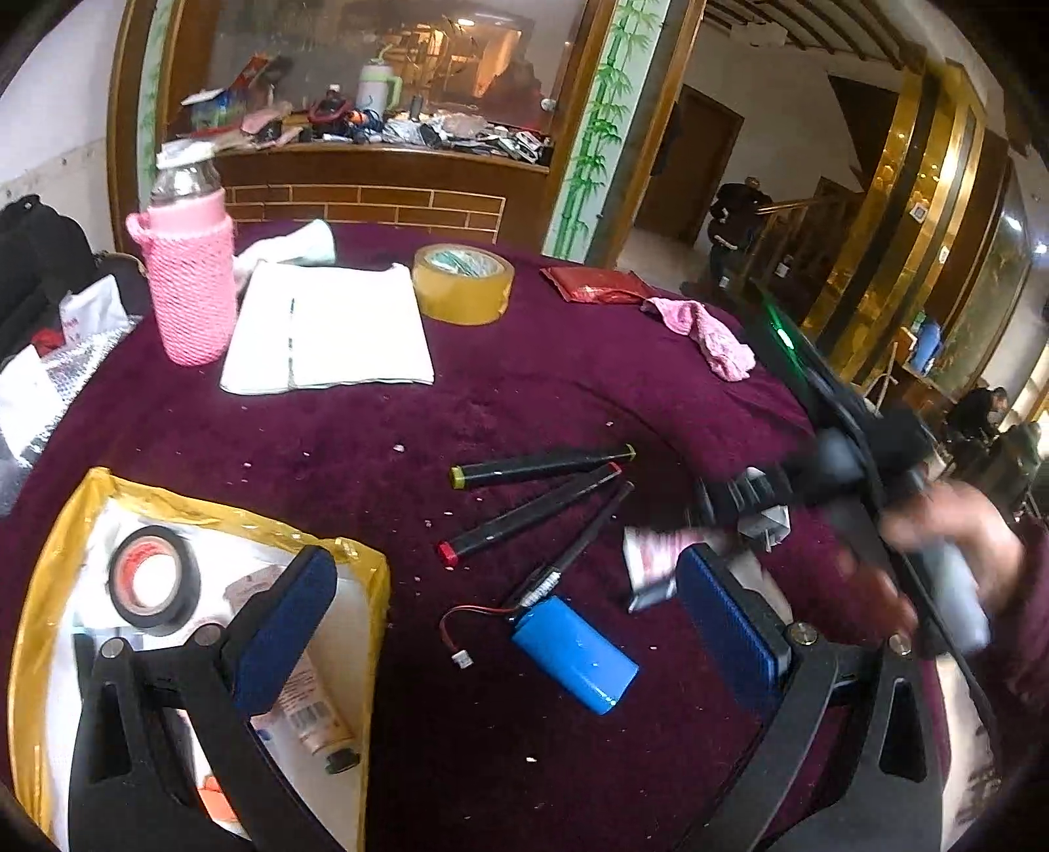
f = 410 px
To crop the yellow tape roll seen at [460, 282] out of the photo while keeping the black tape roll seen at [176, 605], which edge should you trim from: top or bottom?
top
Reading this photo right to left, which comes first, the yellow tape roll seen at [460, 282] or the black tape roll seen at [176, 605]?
the yellow tape roll
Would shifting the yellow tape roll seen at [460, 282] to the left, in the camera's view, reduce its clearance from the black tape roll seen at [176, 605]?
yes
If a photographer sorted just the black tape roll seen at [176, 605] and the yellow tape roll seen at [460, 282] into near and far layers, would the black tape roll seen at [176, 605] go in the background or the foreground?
the foreground
